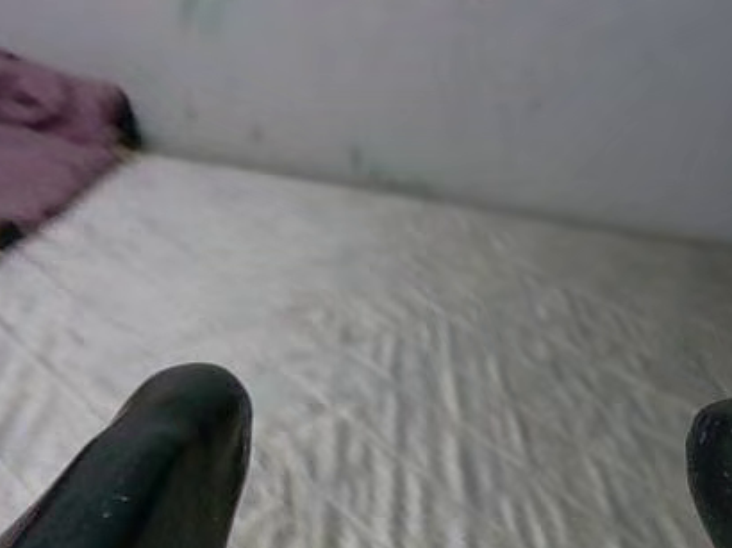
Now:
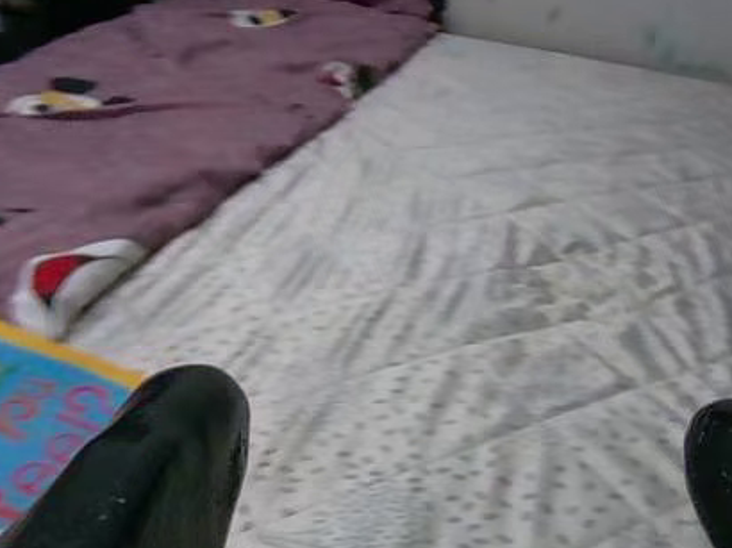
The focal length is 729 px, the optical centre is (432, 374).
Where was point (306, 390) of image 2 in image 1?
out of view
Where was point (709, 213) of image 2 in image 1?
[357, 388]
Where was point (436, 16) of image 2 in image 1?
[130, 140]
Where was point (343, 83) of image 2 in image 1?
out of view
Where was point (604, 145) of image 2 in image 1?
[270, 303]
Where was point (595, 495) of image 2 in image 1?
out of view
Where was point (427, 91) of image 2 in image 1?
[88, 243]
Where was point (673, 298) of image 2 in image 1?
[274, 526]
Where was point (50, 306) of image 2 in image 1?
out of view
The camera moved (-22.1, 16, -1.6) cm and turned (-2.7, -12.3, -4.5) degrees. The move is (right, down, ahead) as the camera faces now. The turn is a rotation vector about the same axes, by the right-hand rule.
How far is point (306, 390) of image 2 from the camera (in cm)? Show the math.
Match in image 1: out of view, so can't triangulate
Estimated depth ≈ 48.5 cm
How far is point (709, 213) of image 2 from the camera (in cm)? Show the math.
Match in image 1: (357, 388)
Lens distortion: small
With the camera's turn undone = (357, 388) rotated by (2.7, 12.3, 4.5) degrees = (514, 354)
Shift in x = 514 − 709 = -195 px
Pixels from centre = 514 − 432 = 82 px
Depth = (focal length × move right − pixels from centre × move ahead) ÷ shift = (729 × (-22.1) − 82 × (-1.6)) ÷ (-195) = (-16110.9 − (-131.2)) ÷ (-195) = -15979.7 ÷ (-195) = 81.9 cm
